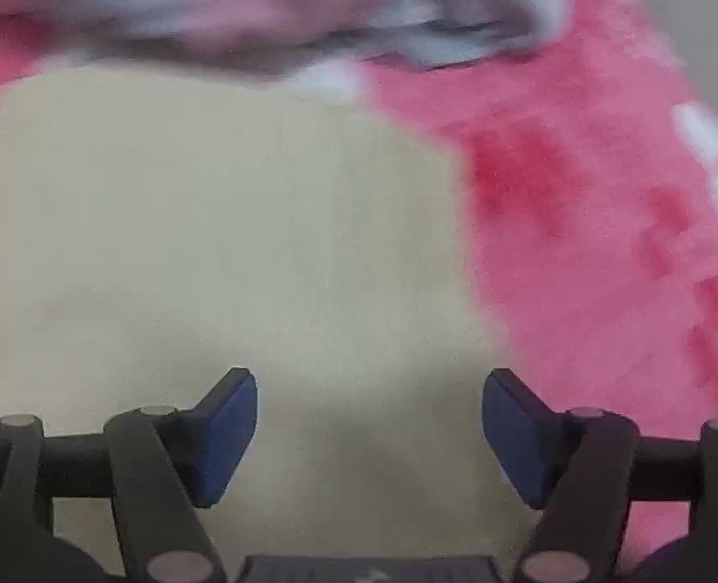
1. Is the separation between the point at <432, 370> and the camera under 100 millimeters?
No
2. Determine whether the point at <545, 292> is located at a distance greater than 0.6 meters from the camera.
No
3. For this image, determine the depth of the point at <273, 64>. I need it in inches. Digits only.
13.1
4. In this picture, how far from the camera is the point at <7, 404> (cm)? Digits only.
20.7
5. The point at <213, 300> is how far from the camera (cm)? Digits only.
26.5
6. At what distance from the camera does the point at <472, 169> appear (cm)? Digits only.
37.8
